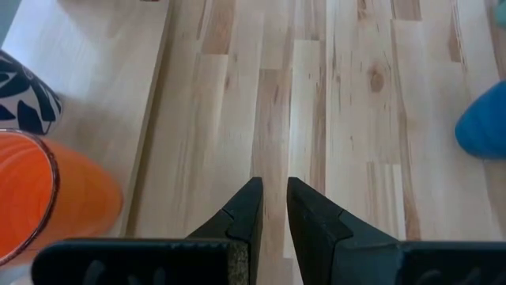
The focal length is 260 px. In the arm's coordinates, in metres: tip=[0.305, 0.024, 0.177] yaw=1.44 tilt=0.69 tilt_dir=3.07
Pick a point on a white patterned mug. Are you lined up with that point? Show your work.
White patterned mug: pixel (30, 103)
Where the gripper would land, going straight down: (273, 217)
Gap right in the picture ≈ -0.232 m
Gap up in the picture ≈ 0.103 m
Picture right, in the arm's axes = (cos(yaw), sin(yaw)) = (cos(1.44), sin(1.44)) = (0.130, 0.991)
Picture up, in the arm's axes = (-sin(yaw), cos(yaw)) = (-0.991, 0.130)
Move = gap right × picture right + gap up × picture up = -0.232 × (0.130, 0.991) + 0.103 × (-0.991, 0.130) = (-0.132, -0.217) m
Target = tip + move = (0.305, 0.024) + (-0.132, -0.217) = (0.173, -0.193) m
Length of the move = √((-0.132)² + (-0.217)²) = 0.254 m
Lined up (within 0.02 m)? 0.254 ≥ 0.02, so no
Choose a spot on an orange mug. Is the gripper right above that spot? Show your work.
Orange mug: pixel (62, 198)
Where the gripper would land, going straight down: (273, 217)
Gap right in the picture ≈ -0.134 m
Gap up in the picture ≈ 0.004 m
Picture right, in the arm's axes = (cos(yaw), sin(yaw)) = (cos(1.44), sin(1.44)) = (0.130, 0.991)
Picture up, in the arm's axes = (-sin(yaw), cos(yaw)) = (-0.991, 0.130)
Move = gap right × picture right + gap up × picture up = -0.134 × (0.130, 0.991) + 0.004 × (-0.991, 0.130) = (-0.021, -0.132) m
Target = tip + move = (0.305, 0.024) + (-0.021, -0.132) = (0.284, -0.108) m
Length of the move = √((-0.021)² + (-0.132)²) = 0.134 m
Lined up (within 0.02 m)? 0.134 ≥ 0.02, so no
